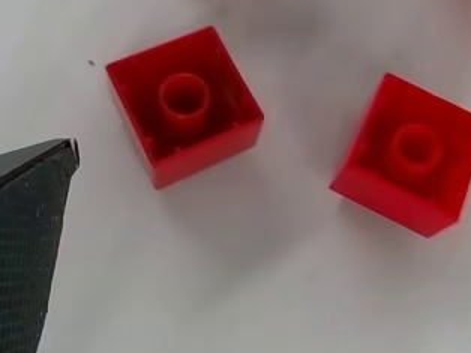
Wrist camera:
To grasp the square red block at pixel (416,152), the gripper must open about 3.0 cm.
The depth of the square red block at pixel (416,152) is 15.3 cm.
